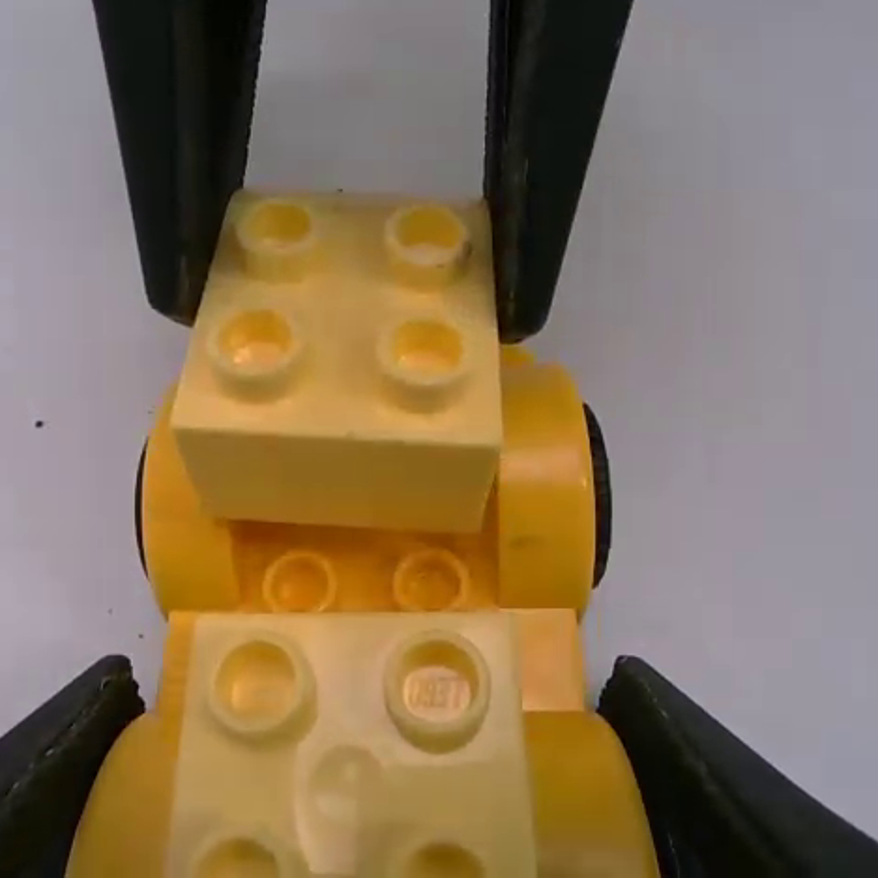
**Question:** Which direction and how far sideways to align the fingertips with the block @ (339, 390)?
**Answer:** 0.1 inches to the left

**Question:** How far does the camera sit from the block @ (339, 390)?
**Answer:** 2.9 inches

